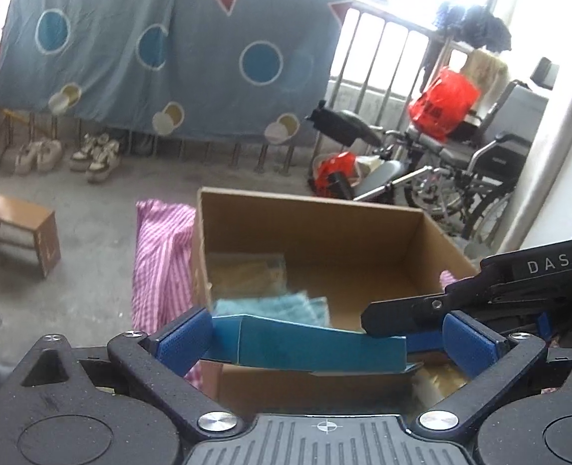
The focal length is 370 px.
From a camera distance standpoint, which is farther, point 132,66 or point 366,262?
point 132,66

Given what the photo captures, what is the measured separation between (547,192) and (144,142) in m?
1.732

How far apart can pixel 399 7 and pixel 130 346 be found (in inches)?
81.14

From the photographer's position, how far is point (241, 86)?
64.83 inches

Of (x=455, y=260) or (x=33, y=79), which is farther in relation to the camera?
(x=33, y=79)

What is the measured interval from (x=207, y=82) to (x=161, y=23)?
35.8 cm

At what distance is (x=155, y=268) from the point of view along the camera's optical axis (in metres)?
0.445

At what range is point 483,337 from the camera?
0.101 meters

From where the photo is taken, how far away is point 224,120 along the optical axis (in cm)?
172.5

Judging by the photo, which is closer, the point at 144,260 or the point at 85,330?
the point at 144,260

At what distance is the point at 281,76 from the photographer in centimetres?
165.6

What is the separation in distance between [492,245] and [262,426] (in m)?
1.459

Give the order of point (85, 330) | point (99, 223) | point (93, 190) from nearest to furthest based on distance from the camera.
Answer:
point (85, 330) → point (99, 223) → point (93, 190)

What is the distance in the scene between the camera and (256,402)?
280 mm

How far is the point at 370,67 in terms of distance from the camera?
173.9 cm

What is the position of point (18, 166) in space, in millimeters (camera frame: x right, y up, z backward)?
(-1214, 285, -1354)

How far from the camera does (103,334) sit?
2.885 ft

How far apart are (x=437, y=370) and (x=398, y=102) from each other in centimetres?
182.5

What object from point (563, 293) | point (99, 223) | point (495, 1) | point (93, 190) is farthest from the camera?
point (495, 1)

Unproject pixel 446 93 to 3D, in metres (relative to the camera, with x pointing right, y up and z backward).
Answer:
(0.649, 0.577, -1.369)

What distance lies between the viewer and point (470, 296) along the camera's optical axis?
0.145 meters

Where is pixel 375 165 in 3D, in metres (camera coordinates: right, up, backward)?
(0.430, 0.327, -1.773)

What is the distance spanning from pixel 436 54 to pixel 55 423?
2079mm
